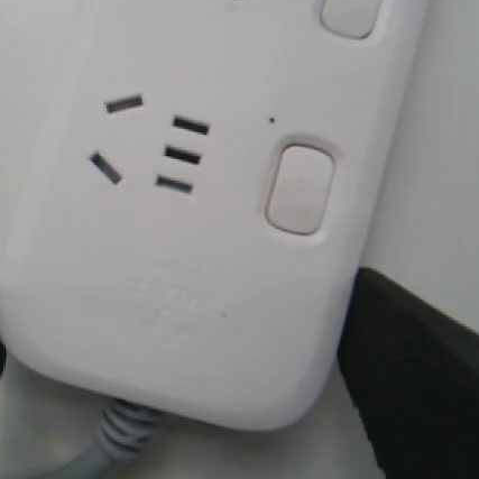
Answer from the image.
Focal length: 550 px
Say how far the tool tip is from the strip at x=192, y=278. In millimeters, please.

18 millimeters

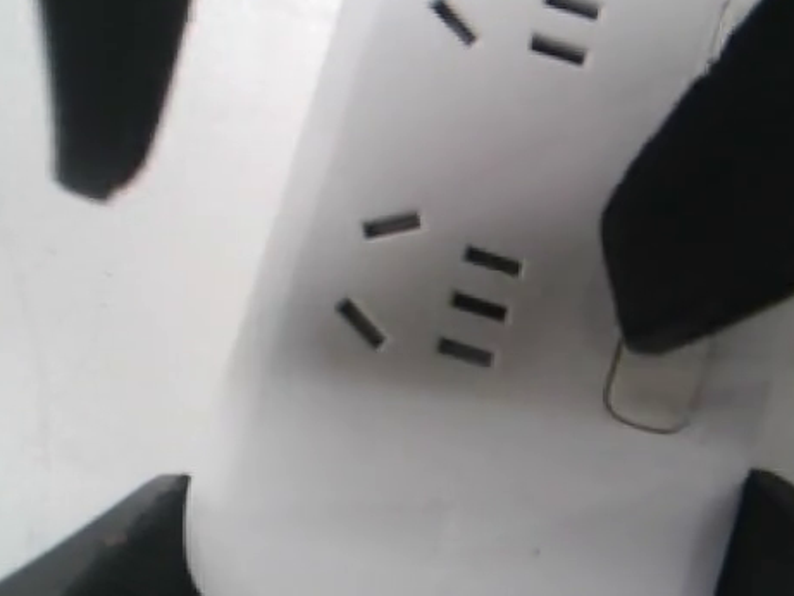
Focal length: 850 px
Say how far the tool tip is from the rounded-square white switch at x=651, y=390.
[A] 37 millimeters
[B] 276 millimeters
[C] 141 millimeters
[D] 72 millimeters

[A]

